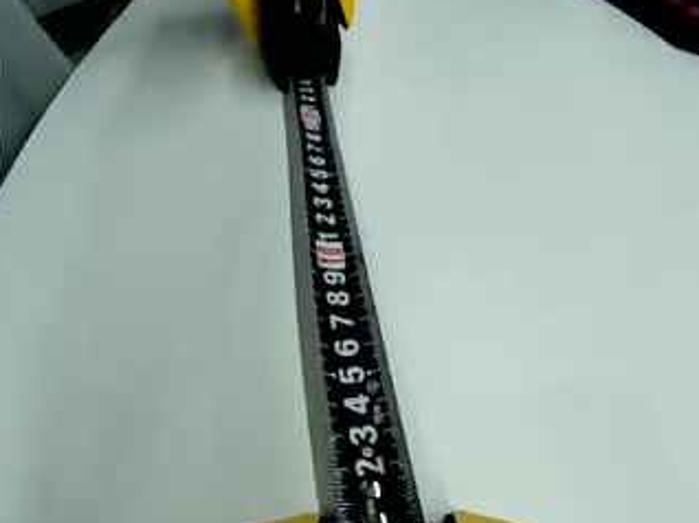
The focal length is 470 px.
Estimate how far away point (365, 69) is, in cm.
28.6
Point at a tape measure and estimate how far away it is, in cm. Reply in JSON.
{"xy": [352, 412], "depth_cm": 13.5}
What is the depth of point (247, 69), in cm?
28.4
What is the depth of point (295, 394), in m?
0.148
